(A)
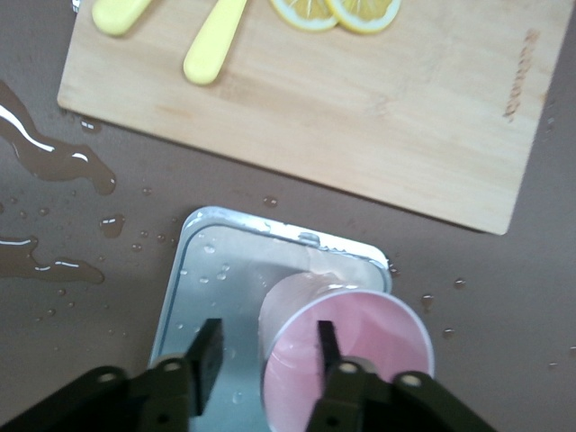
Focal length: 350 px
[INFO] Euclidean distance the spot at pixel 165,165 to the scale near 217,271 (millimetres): 85
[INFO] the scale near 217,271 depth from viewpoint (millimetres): 212
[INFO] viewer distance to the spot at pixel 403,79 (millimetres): 247
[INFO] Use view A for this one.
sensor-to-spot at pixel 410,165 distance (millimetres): 255
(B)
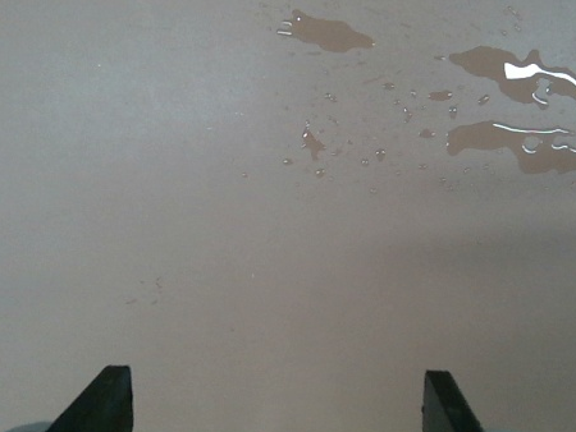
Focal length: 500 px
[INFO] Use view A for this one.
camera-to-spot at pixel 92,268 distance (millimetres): 237
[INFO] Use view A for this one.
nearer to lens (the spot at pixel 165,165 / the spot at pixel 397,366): spot at pixel 397,366
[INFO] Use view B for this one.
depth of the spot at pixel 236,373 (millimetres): 686
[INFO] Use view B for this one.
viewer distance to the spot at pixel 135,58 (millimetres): 617
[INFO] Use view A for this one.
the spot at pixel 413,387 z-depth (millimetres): 106
